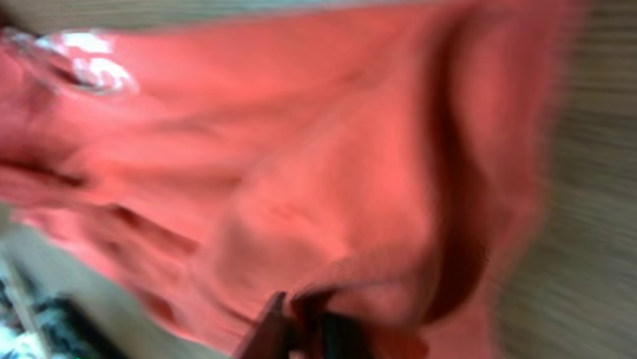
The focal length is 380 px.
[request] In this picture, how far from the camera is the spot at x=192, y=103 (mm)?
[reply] 179 millimeters.
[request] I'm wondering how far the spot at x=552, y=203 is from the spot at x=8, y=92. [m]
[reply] 0.362 meters.
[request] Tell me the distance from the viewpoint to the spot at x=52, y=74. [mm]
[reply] 249 millimeters.
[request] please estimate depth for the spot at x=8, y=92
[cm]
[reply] 28.8 centimeters.
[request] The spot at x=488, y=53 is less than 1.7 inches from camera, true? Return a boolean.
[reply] False
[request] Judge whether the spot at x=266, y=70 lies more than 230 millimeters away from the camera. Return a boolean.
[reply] False
